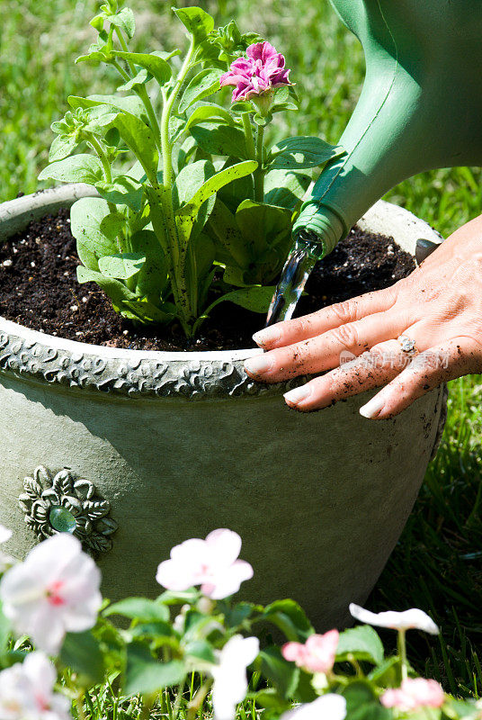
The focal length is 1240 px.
<question>Depth reading at the metal floral medallion? No need to be exact.</question>
<answer>686 millimeters.</answer>
<question>Counting whichever dimension is longest, which is bigger, the plant stem at (168,198) or the metal floral medallion?</question>
<answer>The plant stem.</answer>
